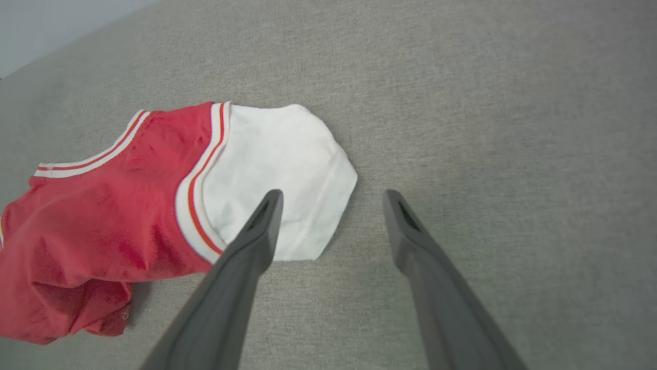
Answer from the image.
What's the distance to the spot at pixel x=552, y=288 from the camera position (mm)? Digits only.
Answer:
130
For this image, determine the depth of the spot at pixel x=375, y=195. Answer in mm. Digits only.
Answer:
161
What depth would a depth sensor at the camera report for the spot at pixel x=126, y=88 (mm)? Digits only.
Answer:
258
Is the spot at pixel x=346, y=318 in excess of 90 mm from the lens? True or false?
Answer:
True.
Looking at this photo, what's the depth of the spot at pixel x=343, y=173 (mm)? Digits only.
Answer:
159
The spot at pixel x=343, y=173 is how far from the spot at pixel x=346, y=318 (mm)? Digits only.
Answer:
89
